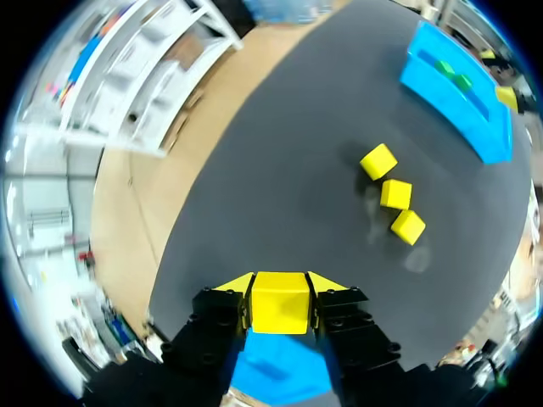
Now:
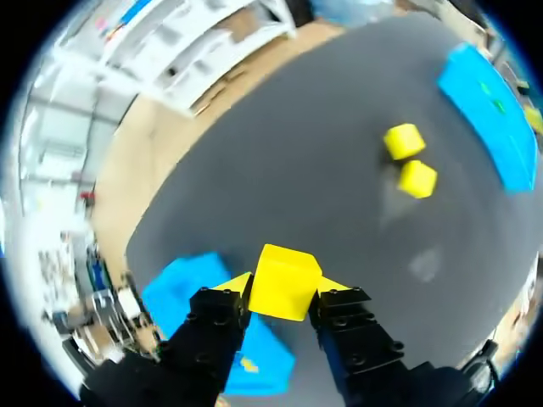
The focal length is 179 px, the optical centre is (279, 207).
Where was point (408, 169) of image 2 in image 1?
[387, 187]
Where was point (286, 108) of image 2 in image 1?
[260, 156]
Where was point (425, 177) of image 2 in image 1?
[402, 191]
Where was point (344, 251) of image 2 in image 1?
[346, 270]
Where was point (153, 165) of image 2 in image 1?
[141, 212]
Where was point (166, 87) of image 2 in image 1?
[132, 134]
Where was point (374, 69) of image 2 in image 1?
[334, 85]
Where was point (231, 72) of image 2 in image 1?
[189, 100]
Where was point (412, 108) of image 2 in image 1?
[380, 118]
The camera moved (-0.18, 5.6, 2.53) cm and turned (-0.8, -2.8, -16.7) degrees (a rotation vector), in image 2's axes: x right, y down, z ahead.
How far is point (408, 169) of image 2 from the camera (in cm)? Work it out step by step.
Match in image 1: (387, 187)
Lens distortion: too large to triangulate
Depth: about 15.3 cm
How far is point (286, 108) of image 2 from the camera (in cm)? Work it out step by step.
Match in image 1: (260, 156)
Lens distortion: too large to triangulate
Depth: about 21.7 cm
